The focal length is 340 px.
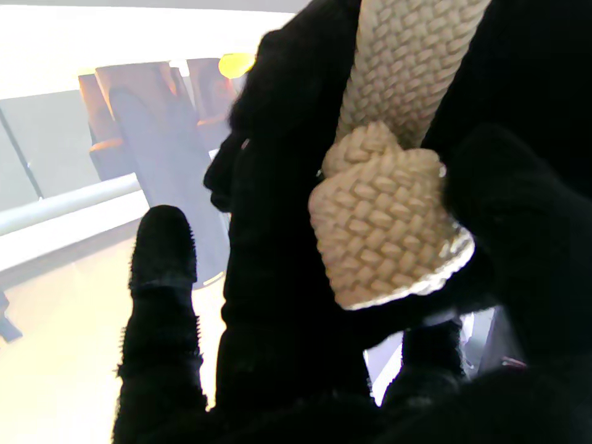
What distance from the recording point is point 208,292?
42.2 cm

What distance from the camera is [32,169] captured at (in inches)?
11.80

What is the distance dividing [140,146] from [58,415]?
273mm

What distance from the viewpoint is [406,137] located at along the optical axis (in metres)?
0.094

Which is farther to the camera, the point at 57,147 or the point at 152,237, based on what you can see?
the point at 57,147

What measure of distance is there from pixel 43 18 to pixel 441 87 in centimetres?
35.7

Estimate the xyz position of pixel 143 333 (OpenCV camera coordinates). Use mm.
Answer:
(-47, 34, 106)

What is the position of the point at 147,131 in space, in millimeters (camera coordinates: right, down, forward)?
(-155, -95, 359)

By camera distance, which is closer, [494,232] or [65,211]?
[494,232]

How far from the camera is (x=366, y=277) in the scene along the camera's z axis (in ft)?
0.278

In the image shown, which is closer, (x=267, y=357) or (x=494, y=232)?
(x=494, y=232)

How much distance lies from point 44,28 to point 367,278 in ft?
1.193

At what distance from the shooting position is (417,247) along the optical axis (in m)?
0.082

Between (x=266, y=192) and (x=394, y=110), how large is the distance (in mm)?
42

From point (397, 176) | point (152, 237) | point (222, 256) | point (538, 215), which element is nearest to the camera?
point (538, 215)

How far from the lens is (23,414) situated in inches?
12.23

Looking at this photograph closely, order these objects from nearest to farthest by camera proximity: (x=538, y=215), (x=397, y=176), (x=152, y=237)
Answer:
(x=538, y=215) < (x=397, y=176) < (x=152, y=237)

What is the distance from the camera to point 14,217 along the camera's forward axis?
29.4cm

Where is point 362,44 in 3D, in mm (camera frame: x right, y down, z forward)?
(17, -45, 85)

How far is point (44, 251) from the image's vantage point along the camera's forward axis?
1.015 ft

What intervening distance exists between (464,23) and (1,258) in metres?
0.363

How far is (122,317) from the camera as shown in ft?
1.185

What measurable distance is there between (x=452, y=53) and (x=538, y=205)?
4.7 cm
